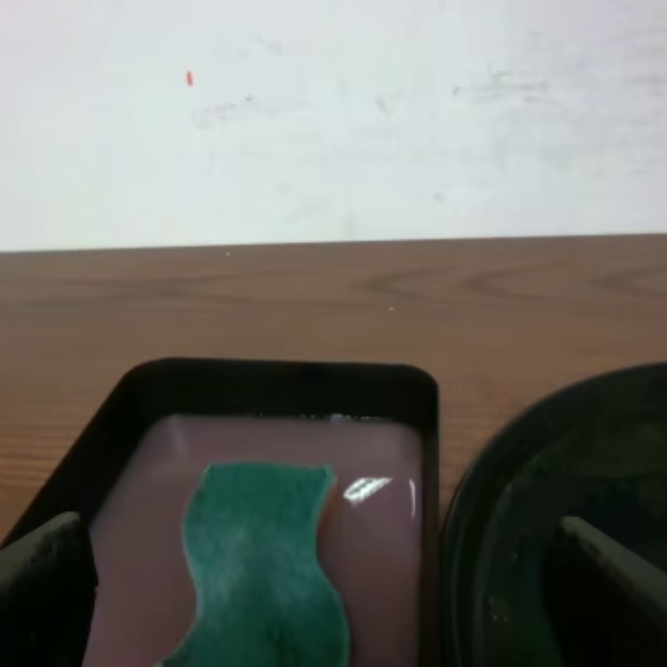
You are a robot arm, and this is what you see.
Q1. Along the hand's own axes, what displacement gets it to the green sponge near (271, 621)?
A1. 18 mm left / 130 mm down / 89 mm forward

